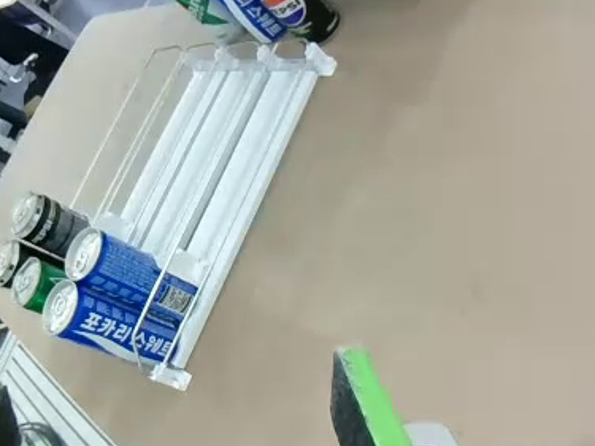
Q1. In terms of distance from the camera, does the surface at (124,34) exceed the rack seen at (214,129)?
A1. yes

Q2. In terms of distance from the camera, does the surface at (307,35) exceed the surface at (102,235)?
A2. yes

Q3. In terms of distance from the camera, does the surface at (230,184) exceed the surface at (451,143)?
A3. yes

